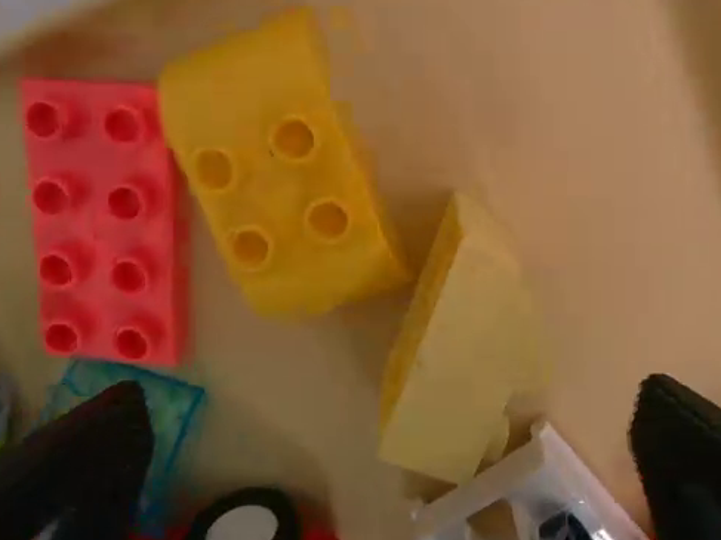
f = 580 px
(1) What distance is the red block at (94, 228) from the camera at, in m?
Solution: 0.125 meters
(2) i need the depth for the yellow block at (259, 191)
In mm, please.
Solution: 113 millimeters
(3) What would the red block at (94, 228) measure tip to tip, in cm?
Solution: 6.4 centimeters
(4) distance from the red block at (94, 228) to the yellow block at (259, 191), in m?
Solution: 0.041 meters
